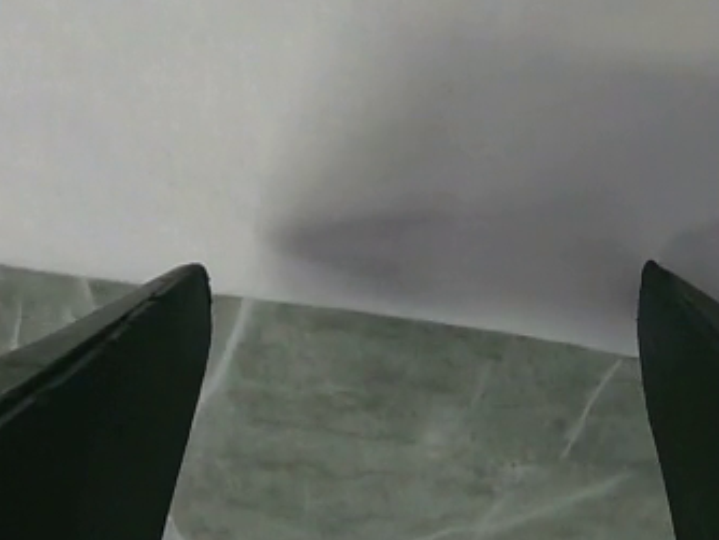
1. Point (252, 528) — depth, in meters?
Close to 0.237 m.
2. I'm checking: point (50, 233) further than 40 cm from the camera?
no
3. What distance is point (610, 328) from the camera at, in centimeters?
16.3 cm.
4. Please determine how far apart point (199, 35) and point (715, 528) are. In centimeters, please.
They're about 11.8 cm apart.
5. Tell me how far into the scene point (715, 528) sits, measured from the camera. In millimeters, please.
103 mm or so.
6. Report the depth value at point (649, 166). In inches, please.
Looks like 5.6 in.
